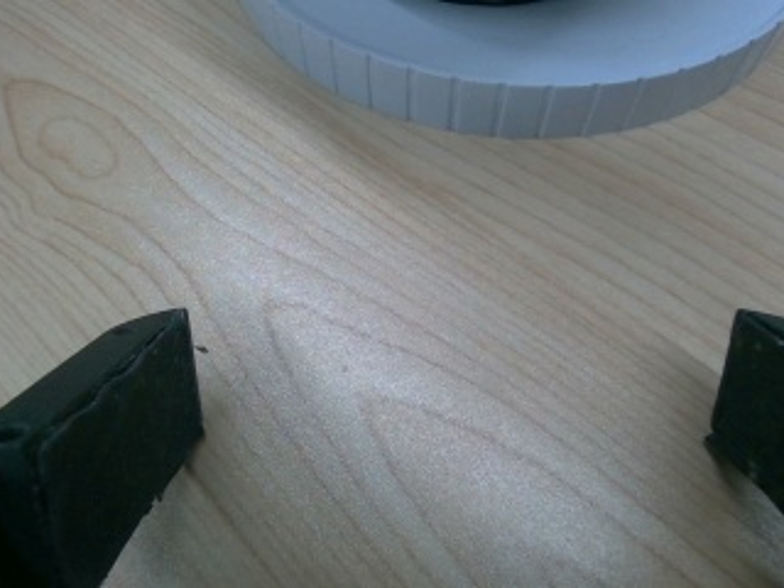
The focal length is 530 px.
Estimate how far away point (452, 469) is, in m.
0.092
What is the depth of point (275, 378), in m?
0.099
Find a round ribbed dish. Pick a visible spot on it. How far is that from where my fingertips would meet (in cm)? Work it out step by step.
Where the fingertips would meet: pixel (450, 324), depth ≈ 11.2 cm
Round ribbed dish: pixel (554, 67), depth ≈ 11.7 cm
Forward = object depth − fingertip depth = 11.7 − 11.2 = 0.5 cm
Right of the fingertips ≈ 2.3 cm
Down from the fingertips ≈ -5.6 cm
Total distance = √(forward² + right² + down²) = √(0.5² + 2.3² + (-5.6)²) = 6.1 cm
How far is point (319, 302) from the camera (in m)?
0.107
